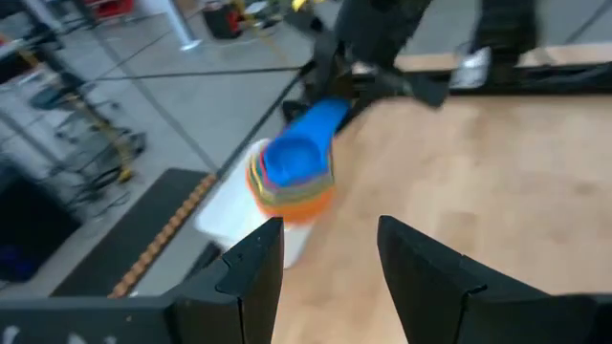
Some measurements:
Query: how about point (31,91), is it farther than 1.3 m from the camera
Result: Yes
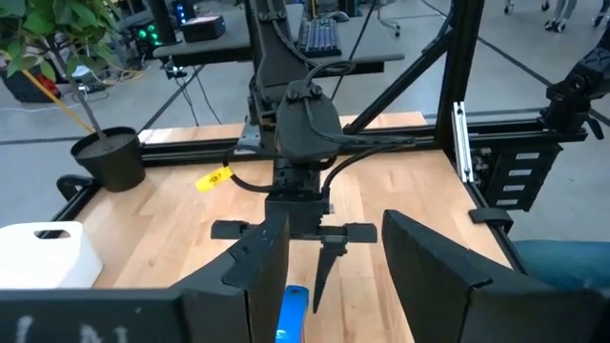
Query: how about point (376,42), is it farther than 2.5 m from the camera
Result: No
